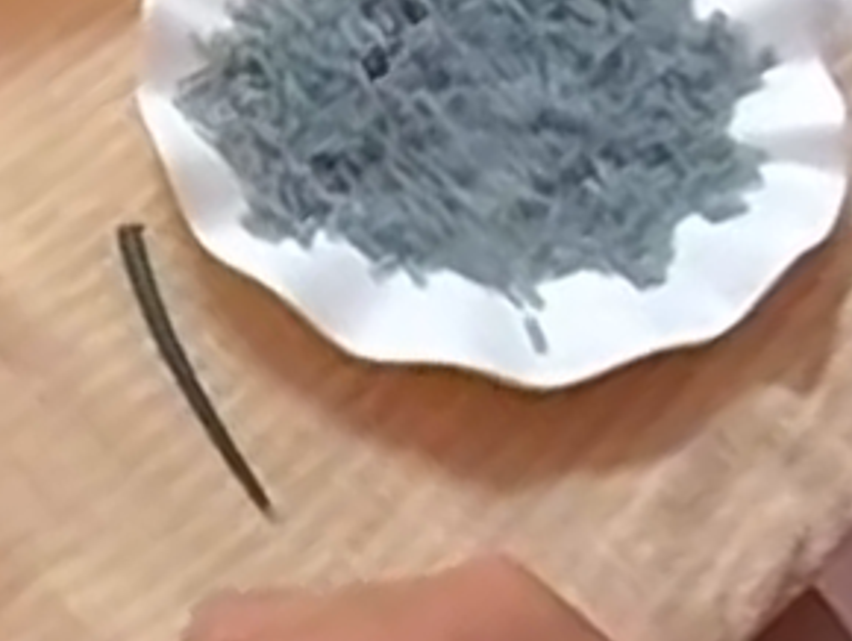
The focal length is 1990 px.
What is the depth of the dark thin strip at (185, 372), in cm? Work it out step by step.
Opposite edges: (130, 223), (268, 519)
True span ~ 8.3 cm
Span in pixels = sqrt((268 - 130)**2 + (519 - 223)**2) = 327 px
Distance from the camera = focal length * true span / span in pixels = 1990 * 8.3 / 327 = 50.5 cm
